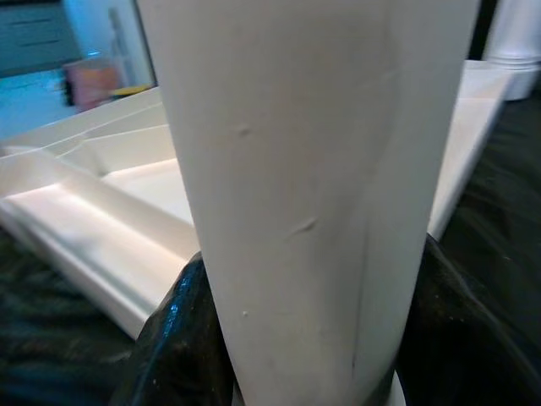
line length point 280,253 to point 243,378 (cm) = 2.8
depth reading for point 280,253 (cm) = 5.2
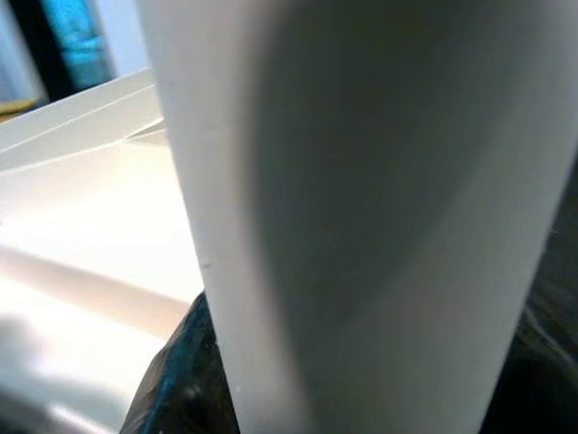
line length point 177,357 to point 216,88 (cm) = 4.0
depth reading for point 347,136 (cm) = 4.8
